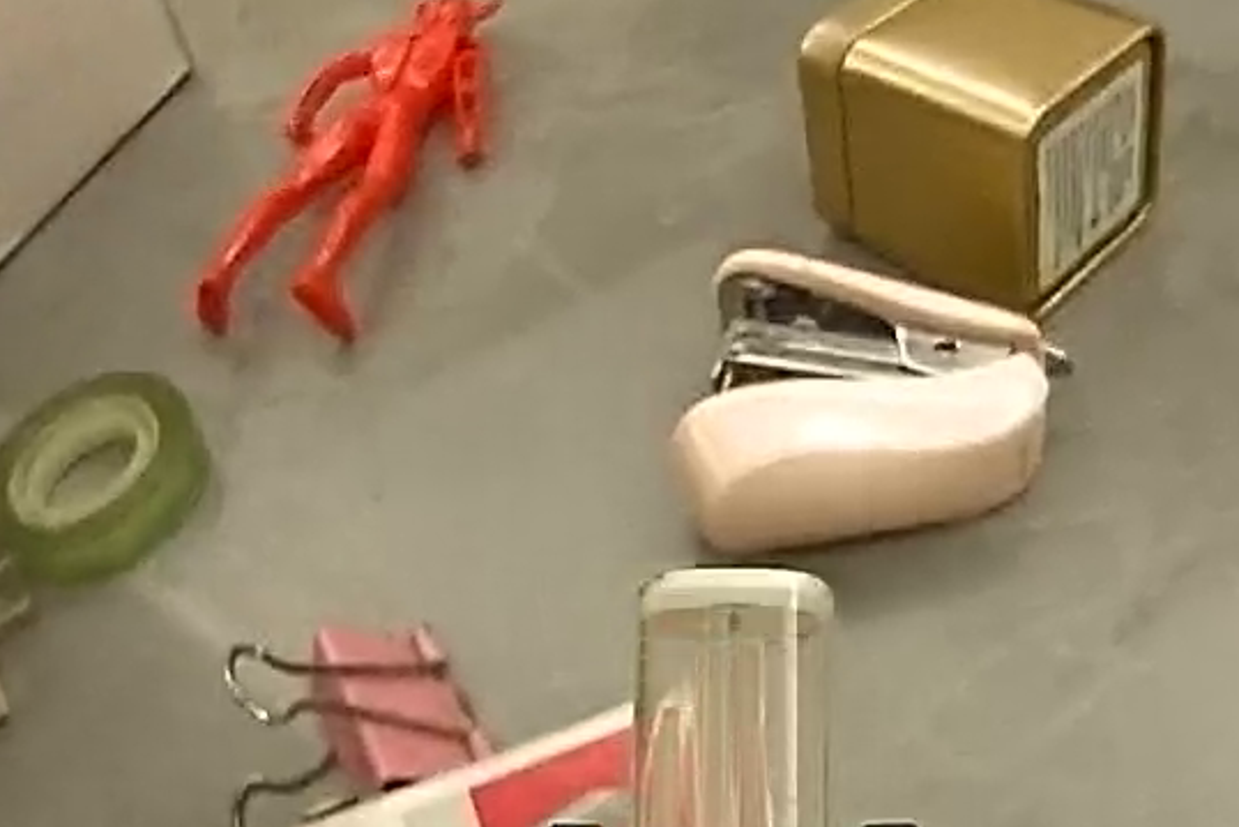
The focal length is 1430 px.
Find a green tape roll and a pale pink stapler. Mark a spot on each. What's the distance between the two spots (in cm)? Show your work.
Green tape roll: pixel (100, 478), depth ≈ 26.7 cm
Pale pink stapler: pixel (867, 404), depth ≈ 21.5 cm
Gap across the image ≈ 14.6 cm
Depth gap = 26.7 - 21.5 = 5.2 cm
Total distance = √(gap across the image² + depth gap²) = √(14.6² + 5.2²) = 15.5 cm
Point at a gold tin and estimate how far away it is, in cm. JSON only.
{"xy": [982, 114], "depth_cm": 22.7}
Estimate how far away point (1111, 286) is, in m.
0.26
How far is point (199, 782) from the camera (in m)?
0.22
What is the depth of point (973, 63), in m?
0.23
